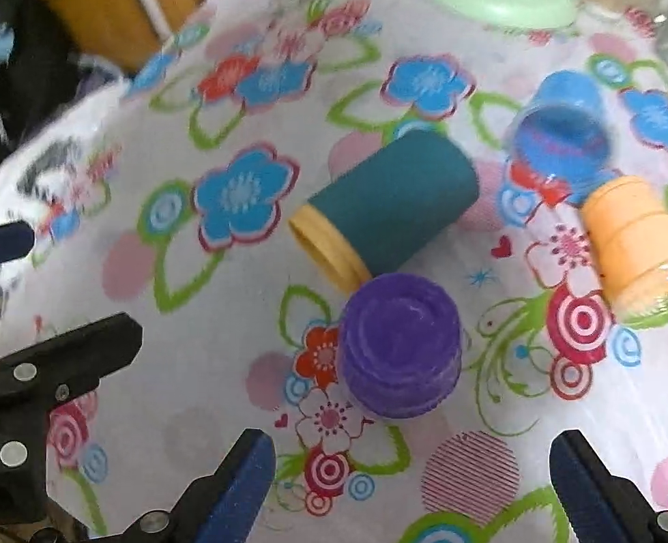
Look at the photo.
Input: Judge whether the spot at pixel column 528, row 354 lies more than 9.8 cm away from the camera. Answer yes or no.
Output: yes
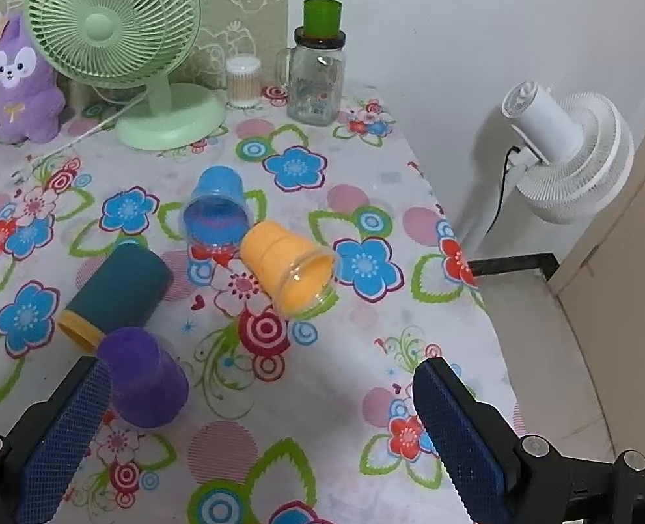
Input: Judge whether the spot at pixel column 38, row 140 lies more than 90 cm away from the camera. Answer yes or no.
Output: no
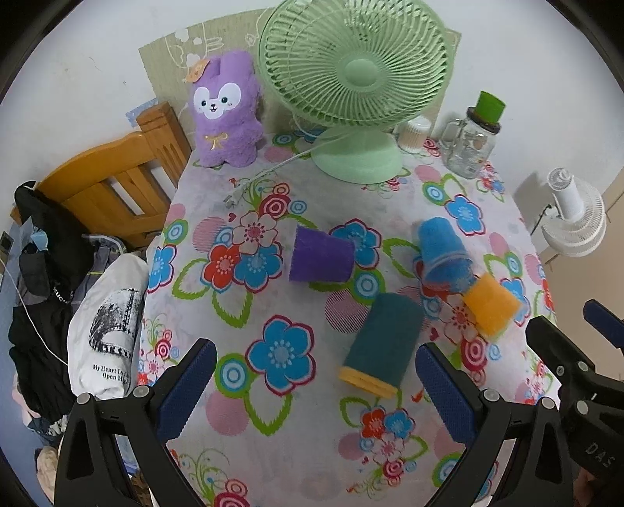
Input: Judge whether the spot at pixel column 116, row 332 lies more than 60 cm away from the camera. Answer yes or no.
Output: no
